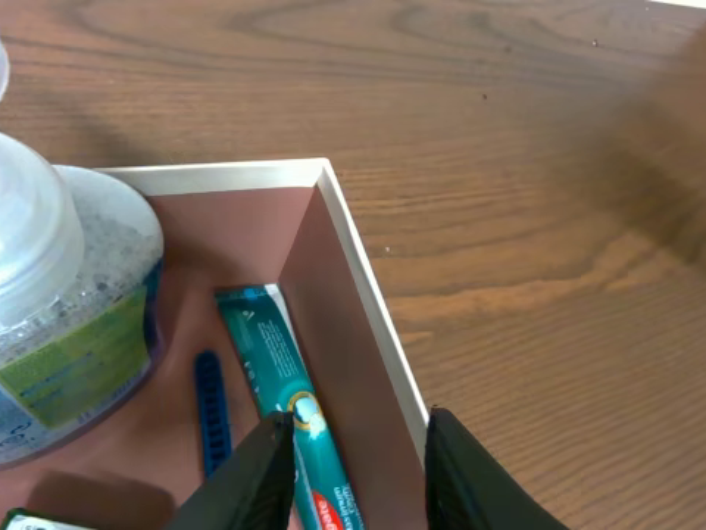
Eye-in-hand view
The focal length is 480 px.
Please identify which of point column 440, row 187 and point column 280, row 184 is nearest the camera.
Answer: point column 280, row 184
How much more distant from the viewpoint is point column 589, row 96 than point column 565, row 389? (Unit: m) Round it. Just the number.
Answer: 0.17
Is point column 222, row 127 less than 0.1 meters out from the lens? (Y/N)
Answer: N
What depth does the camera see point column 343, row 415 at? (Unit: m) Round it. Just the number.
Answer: 0.18
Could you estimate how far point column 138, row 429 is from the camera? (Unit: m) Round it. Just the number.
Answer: 0.19
